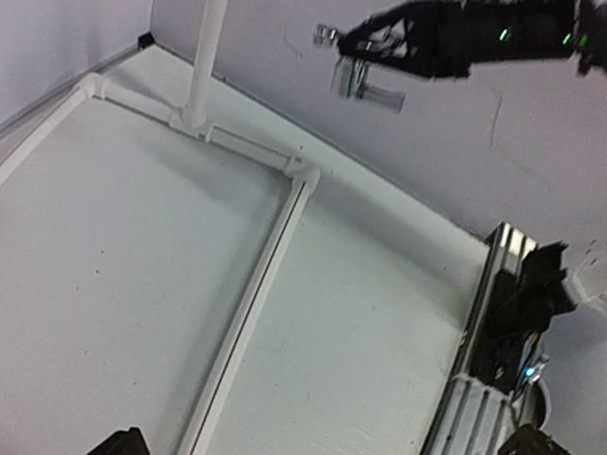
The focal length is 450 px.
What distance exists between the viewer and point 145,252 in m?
0.530

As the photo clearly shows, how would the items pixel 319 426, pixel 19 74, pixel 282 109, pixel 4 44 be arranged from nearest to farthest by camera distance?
pixel 319 426 → pixel 4 44 → pixel 19 74 → pixel 282 109

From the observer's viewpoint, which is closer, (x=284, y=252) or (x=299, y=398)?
(x=299, y=398)

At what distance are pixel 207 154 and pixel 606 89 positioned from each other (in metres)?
0.572

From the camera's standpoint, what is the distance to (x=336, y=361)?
20.34 inches

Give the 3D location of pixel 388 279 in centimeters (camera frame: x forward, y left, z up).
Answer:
(61.0, -11.6, -7.1)

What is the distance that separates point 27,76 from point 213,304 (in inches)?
18.56

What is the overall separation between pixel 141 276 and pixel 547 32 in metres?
0.491

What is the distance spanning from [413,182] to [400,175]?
25 millimetres

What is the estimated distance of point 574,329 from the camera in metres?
0.647

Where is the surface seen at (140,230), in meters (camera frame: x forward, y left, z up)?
(0.546, 0.206, -0.003)

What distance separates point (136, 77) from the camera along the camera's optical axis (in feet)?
2.356

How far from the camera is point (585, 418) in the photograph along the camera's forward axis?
21.57 inches

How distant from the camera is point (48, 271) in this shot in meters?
0.476

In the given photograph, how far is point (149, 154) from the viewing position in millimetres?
621

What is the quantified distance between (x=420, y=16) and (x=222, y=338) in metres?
0.385

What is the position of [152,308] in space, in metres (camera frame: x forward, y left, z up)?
(0.491, 0.173, -0.091)

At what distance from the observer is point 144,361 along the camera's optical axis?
0.452 metres

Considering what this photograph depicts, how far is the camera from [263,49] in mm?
721

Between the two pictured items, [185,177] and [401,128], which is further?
[401,128]

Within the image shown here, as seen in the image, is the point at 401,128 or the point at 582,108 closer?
the point at 582,108

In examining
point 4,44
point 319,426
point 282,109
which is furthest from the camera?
point 282,109

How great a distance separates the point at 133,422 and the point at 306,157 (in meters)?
0.464
